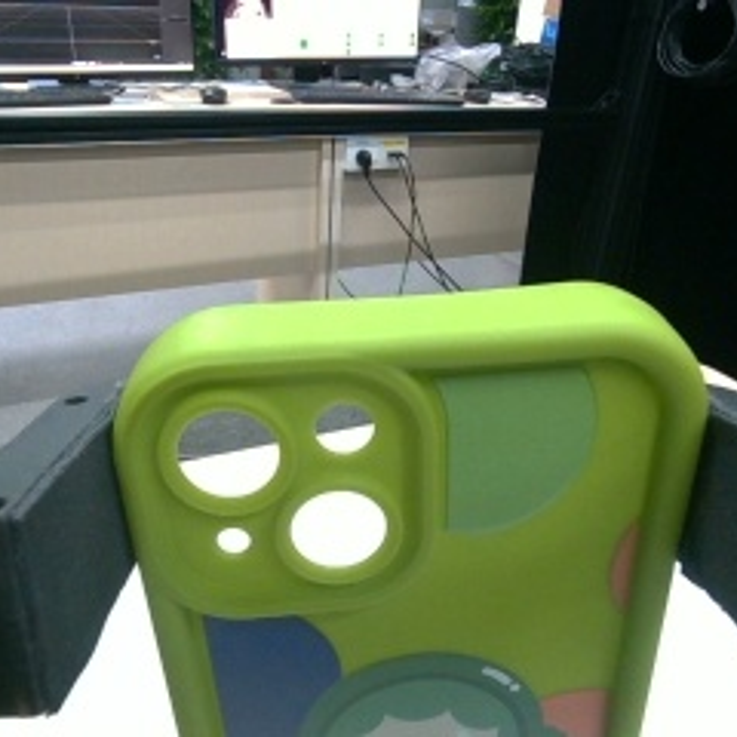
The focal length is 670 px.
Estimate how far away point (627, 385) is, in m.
0.09
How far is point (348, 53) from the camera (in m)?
1.89
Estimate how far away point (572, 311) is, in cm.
8.5
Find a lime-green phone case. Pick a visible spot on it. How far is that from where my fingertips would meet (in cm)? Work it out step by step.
Where the fingertips would meet: at (401, 414), depth ≈ 11.4 cm
Lime-green phone case: at (413, 588), depth ≈ 9.3 cm
Ahead = object depth − fingertip depth = 9.3 − 11.4 = -2.1 cm
Right of the fingertips ≈ 0.0 cm
Down from the fingertips ≈ 2.3 cm
Total distance = √(ahead² + right² + down²) = √((-2.1)² + 0.0² + 2.3²) = 3.1 cm
